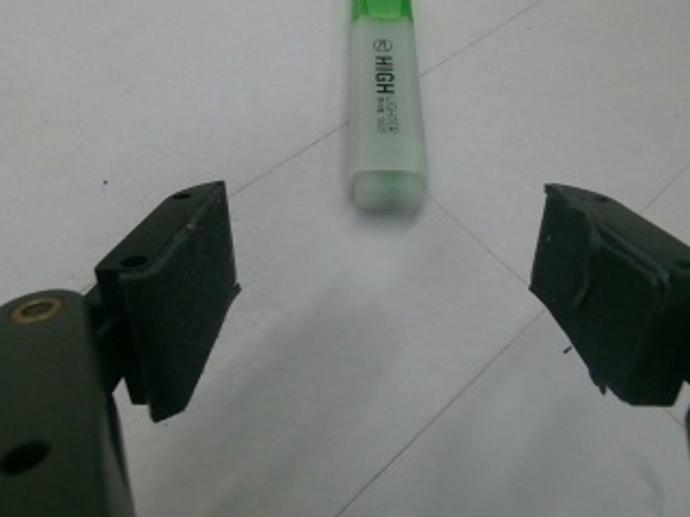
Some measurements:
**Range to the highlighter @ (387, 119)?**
6.1 inches

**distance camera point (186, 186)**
6.2 inches

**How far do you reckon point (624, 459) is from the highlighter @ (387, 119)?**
4.7 inches

